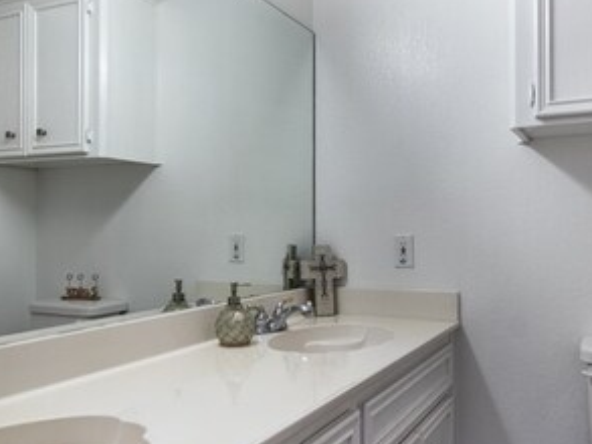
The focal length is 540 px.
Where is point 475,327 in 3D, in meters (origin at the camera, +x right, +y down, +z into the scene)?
(0.63, 0.37, 1.85)

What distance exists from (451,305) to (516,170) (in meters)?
0.52

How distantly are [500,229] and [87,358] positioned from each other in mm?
1323

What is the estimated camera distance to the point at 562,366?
170 cm

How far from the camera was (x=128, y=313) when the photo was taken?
4.46 feet

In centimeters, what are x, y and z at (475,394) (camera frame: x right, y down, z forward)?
(64, 61, 185)

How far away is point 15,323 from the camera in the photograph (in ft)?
3.74

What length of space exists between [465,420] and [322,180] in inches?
41.0

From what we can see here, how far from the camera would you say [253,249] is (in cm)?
187

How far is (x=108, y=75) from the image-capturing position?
1338 millimetres

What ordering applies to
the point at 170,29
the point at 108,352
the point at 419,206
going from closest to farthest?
1. the point at 108,352
2. the point at 170,29
3. the point at 419,206

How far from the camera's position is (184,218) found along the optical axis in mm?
1553

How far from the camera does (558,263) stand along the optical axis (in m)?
1.72

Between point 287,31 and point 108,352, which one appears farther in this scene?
point 287,31

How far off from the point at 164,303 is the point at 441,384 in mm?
903

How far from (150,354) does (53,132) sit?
0.57 meters

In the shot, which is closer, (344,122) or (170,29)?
(170,29)

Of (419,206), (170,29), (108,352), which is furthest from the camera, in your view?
(419,206)

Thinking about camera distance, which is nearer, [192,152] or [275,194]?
[192,152]

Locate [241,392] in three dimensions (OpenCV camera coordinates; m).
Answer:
(-0.10, 0.34, 1.09)

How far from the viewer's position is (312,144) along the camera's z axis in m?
2.17

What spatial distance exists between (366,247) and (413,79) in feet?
2.13

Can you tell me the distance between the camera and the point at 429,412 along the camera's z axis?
1.61m
